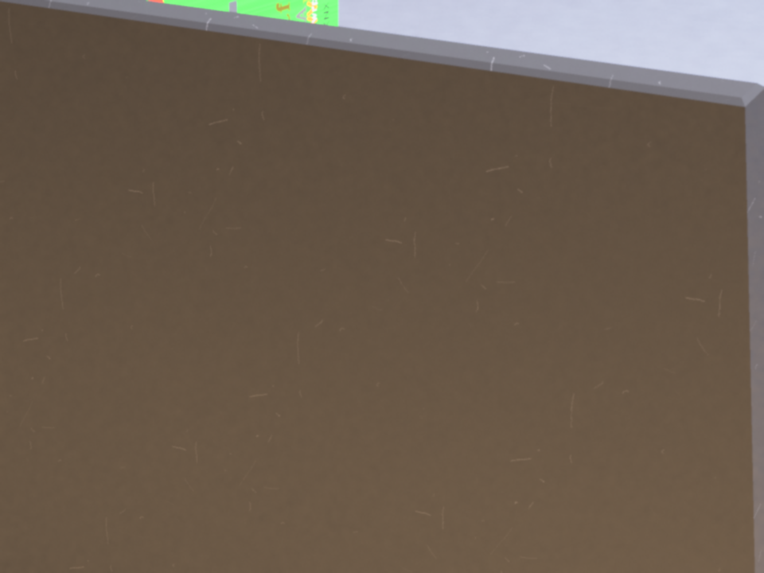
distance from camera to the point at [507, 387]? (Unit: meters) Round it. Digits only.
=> 0.38
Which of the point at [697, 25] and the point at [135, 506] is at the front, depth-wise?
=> point at [135, 506]
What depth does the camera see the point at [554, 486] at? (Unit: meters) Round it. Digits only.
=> 0.39
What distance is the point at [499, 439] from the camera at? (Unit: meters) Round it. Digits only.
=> 0.39
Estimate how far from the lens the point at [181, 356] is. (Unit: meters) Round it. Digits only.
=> 0.42
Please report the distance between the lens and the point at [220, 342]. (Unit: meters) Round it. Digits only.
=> 0.42
